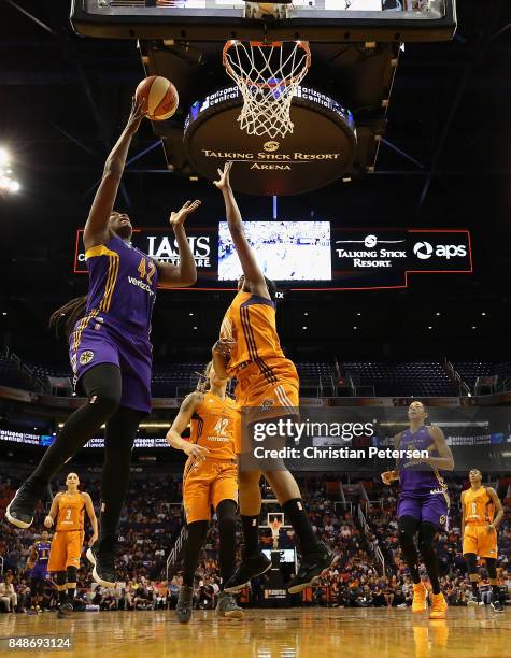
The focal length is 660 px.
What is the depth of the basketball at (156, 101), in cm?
425.4
